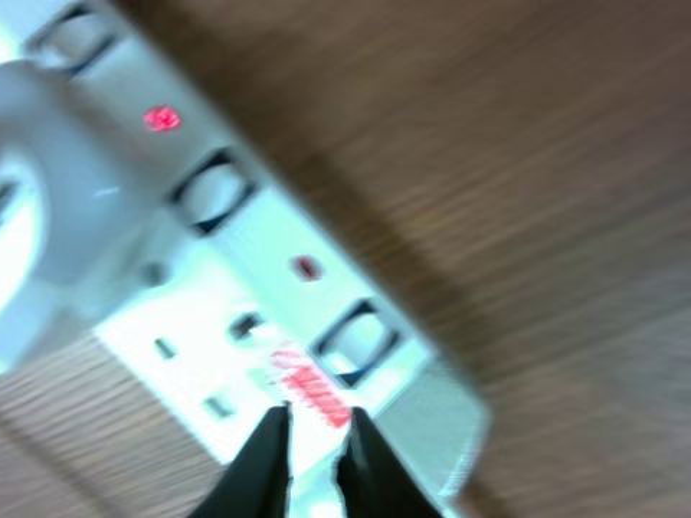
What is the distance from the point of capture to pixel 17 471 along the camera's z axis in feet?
0.565

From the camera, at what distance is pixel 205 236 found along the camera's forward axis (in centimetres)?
11.7

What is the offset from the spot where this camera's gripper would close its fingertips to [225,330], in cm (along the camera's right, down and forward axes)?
(-2.6, -1.6, 2.6)

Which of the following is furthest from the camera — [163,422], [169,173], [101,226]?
[163,422]

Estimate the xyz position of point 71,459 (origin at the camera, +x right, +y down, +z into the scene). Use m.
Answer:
(-0.103, 0.075, 0.168)

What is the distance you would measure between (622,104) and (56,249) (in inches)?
5.44

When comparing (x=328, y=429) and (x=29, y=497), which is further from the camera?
(x=29, y=497)

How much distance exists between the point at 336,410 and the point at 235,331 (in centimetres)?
3.3

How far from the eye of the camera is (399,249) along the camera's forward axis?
13.7cm

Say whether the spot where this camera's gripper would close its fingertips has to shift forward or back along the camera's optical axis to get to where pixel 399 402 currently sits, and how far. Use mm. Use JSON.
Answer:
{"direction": "forward", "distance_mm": 26}

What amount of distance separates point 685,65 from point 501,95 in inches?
1.71

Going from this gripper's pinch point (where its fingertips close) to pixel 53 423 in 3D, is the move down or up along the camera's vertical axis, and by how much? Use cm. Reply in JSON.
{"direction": "down", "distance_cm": 2.7}

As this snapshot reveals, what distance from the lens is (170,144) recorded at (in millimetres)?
117

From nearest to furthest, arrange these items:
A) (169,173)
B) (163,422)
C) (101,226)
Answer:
(101,226) → (169,173) → (163,422)

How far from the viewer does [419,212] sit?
134 millimetres

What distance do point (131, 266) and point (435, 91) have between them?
0.093 m

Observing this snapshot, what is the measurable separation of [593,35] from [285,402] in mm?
122

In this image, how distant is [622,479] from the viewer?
14.1cm

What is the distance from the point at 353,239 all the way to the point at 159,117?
2.46 inches

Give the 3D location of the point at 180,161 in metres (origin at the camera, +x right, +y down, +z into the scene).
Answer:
(-0.042, -0.025, 0.117)

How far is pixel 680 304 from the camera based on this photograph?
0.130 metres

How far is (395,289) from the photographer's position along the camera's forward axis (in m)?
0.139

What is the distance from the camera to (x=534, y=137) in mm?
127

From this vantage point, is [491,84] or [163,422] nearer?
[491,84]

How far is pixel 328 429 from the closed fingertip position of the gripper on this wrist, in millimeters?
28

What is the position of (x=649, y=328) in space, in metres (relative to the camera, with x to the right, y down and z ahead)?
(0.083, 0.019, 0.132)
